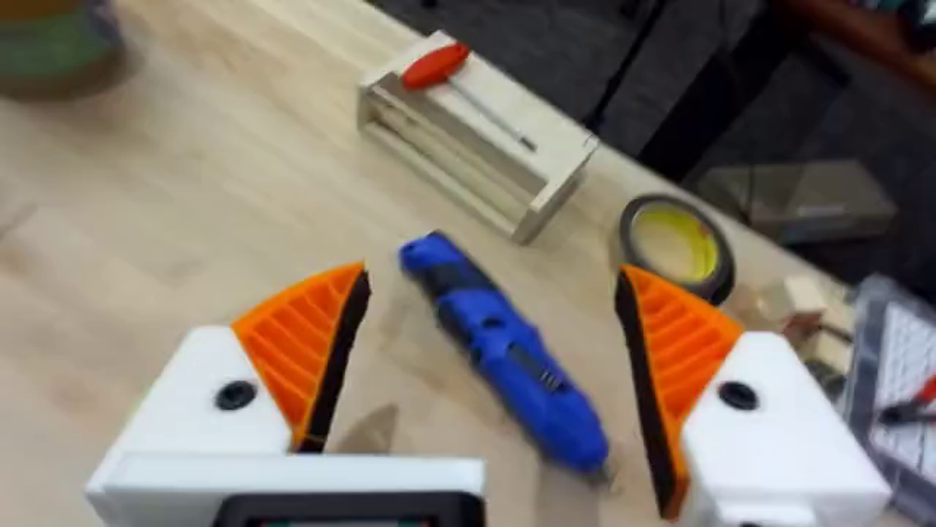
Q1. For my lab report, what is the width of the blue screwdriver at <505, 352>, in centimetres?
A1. 5.0 centimetres

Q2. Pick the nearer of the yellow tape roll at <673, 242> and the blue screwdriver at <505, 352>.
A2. the blue screwdriver

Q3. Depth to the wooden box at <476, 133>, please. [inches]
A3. 17.5 inches

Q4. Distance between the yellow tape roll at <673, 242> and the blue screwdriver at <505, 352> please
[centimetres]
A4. 22.7 centimetres

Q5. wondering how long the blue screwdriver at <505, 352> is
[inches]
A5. 8.5 inches

